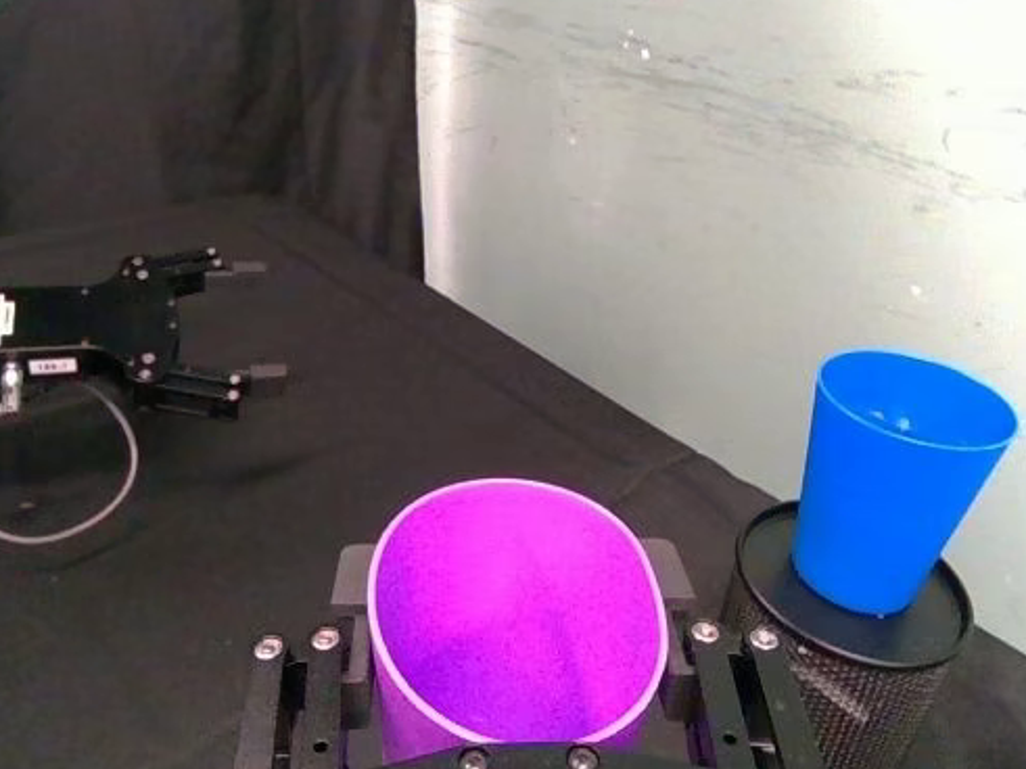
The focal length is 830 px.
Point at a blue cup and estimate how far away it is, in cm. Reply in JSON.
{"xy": [859, 490], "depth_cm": 27.3}
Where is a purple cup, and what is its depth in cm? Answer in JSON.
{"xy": [517, 604], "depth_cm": 16.9}
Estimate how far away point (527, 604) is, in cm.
16.8
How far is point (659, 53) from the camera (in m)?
0.83
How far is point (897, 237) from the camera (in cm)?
69.5
